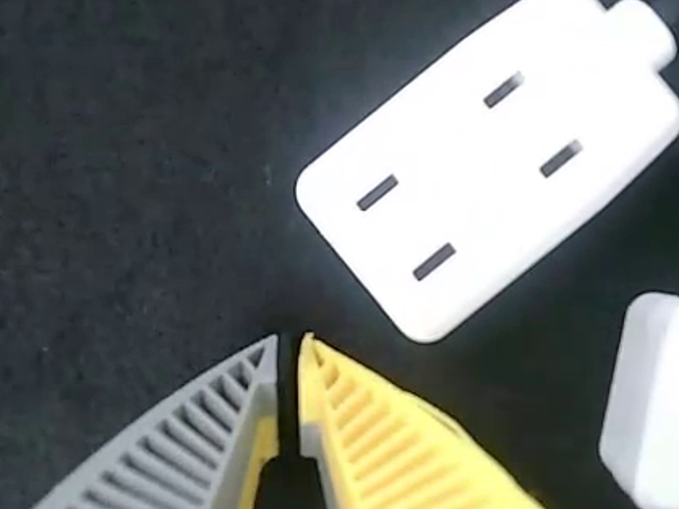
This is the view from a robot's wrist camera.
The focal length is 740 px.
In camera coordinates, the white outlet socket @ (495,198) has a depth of 10 cm.
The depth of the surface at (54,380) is 12 cm.
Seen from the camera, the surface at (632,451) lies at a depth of 10 cm.
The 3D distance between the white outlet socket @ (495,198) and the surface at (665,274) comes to 4 cm.
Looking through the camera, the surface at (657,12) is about 12 cm away.
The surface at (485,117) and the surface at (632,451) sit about 5 cm from each other.
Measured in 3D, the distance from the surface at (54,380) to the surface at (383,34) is 8 cm.
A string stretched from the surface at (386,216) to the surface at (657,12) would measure 6 cm.
